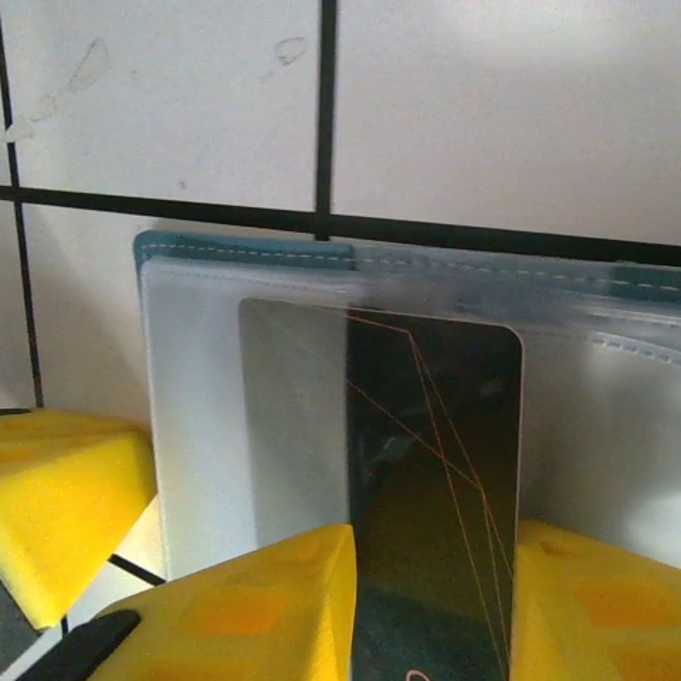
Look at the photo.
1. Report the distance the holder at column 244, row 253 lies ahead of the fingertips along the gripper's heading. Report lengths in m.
About 0.041m.
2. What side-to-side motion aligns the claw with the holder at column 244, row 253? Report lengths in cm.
Left 3.6cm.
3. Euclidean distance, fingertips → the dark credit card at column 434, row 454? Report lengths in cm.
About 2.1cm.
